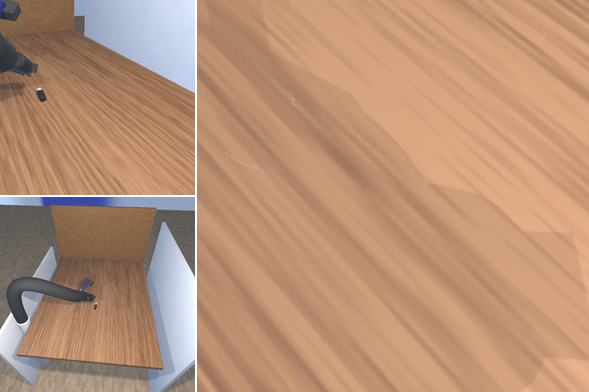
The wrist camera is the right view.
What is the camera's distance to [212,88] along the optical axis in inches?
10.47

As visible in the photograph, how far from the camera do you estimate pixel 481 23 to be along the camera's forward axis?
276mm

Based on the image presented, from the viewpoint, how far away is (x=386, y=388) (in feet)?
0.676

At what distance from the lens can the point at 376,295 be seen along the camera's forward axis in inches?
8.70

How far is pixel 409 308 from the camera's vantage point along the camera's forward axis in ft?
0.717

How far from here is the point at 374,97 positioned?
10.25 inches

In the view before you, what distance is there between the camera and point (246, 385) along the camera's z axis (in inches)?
8.18

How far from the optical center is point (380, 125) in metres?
0.254

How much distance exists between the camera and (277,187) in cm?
24.2
